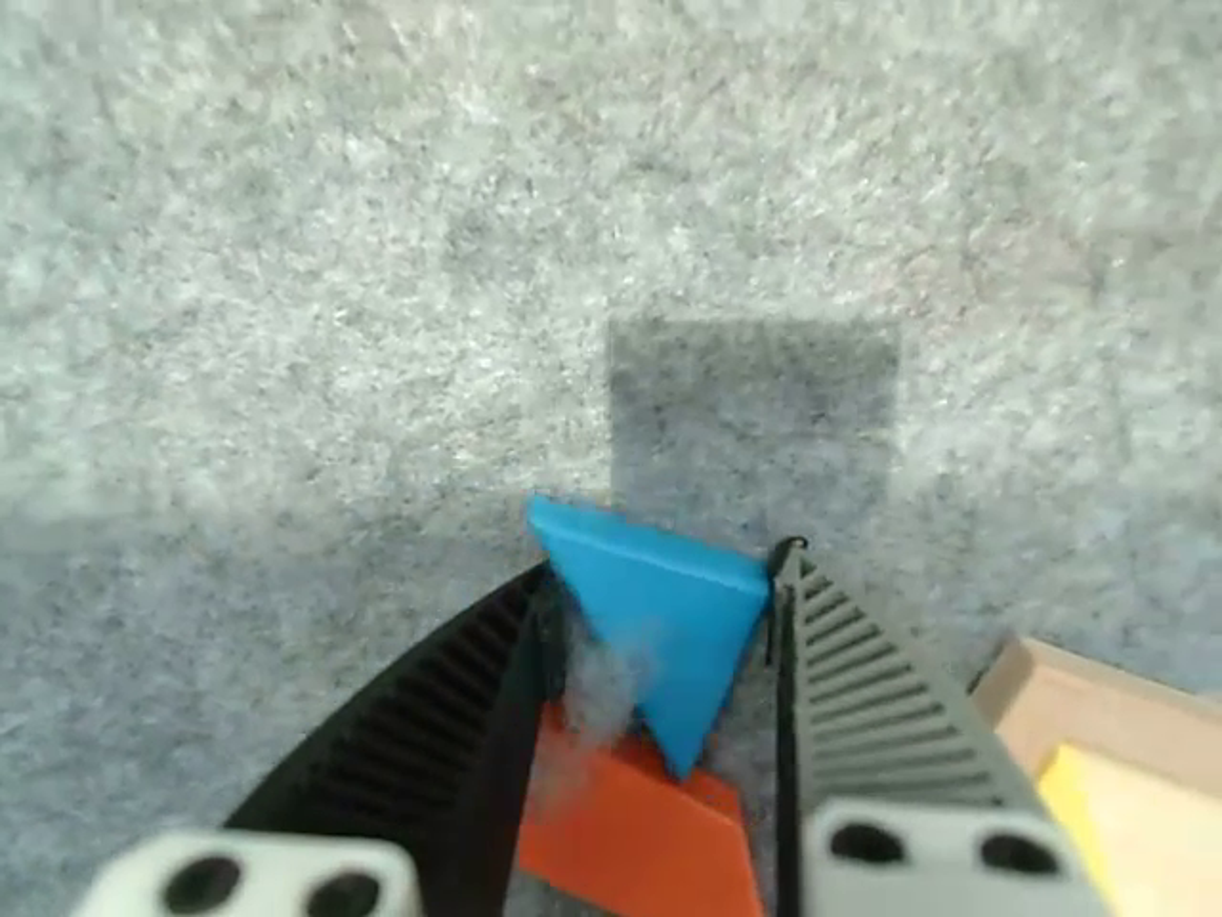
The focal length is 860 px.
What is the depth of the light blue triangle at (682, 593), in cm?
11.4
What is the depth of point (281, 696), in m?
0.126
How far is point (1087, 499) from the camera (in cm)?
11.4
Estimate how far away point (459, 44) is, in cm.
9.5
